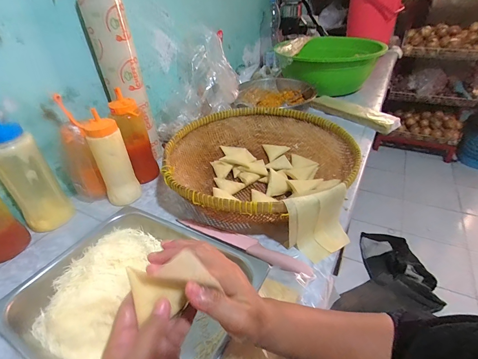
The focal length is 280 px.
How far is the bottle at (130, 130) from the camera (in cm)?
67.5
